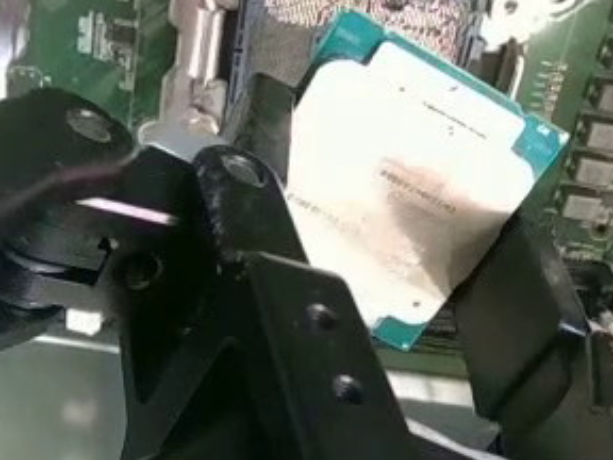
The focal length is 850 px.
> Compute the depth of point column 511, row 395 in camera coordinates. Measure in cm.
13.3 centimeters.
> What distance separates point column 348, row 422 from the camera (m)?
0.077 meters.
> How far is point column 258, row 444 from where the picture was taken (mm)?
80 millimeters.
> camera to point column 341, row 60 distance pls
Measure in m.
0.138 meters.
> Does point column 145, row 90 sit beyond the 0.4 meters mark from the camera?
No.
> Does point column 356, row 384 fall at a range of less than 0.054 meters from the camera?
No.
